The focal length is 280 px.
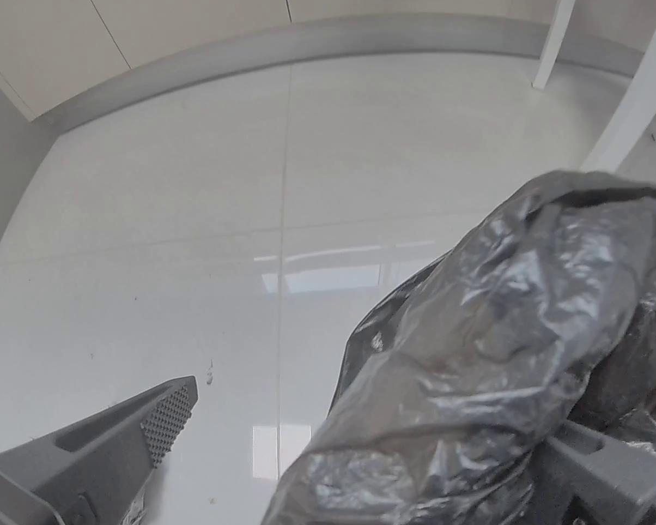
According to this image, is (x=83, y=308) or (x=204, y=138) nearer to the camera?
(x=83, y=308)

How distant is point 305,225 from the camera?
36.3 cm

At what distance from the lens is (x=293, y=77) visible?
0.531m

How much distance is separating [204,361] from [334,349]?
5.93 inches

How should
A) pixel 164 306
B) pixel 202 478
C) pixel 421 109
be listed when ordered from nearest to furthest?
1. pixel 202 478
2. pixel 164 306
3. pixel 421 109

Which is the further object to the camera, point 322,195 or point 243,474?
point 322,195

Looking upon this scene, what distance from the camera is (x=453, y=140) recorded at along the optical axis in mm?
401

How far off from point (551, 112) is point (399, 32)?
36.3cm

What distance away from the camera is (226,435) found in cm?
26.0

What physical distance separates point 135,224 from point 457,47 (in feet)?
2.546

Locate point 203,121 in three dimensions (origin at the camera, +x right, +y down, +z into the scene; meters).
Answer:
(-0.252, -0.283, 0.499)

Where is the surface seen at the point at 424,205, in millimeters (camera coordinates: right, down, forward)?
(128, -74, 356)

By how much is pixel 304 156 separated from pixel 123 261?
32.7 centimetres

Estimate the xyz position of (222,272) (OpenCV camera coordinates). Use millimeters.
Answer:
(-135, 13, 346)

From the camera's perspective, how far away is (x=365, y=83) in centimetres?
49.2

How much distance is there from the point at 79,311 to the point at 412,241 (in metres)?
0.498

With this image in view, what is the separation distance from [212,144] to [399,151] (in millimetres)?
328

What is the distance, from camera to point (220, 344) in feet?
1.002

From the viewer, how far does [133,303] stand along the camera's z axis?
13.35 inches

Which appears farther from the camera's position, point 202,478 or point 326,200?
point 326,200

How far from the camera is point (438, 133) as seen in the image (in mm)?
412

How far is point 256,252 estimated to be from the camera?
353mm

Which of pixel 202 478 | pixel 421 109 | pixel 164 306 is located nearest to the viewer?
pixel 202 478
